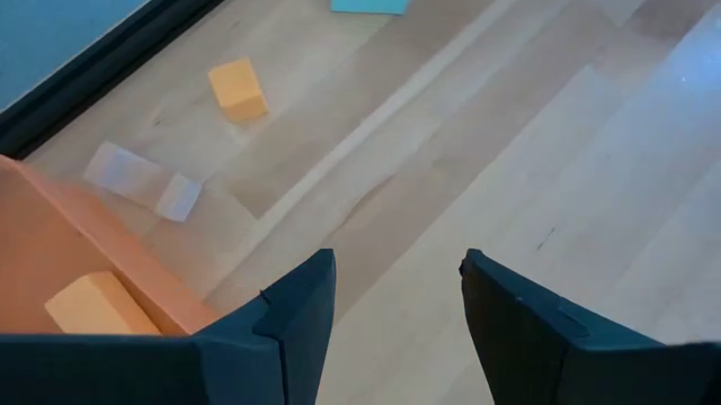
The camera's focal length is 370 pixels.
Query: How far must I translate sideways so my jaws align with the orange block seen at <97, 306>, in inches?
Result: 6.9 inches left.
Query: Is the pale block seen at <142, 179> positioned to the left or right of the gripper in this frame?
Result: Left.
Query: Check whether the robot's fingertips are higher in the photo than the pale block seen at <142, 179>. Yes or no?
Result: No.
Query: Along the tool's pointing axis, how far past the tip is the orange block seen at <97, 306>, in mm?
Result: 91 millimeters.
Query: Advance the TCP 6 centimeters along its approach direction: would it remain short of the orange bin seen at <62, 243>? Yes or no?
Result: Yes.
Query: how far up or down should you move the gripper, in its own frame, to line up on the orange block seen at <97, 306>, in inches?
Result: 3.1 inches down.
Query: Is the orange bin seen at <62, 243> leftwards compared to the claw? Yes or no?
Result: Yes.
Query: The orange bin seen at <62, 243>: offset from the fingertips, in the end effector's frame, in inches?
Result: 8.8 inches left, 2.2 inches down and 5.3 inches forward.
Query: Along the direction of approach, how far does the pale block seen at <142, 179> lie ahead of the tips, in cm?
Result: 15.2 centimeters.
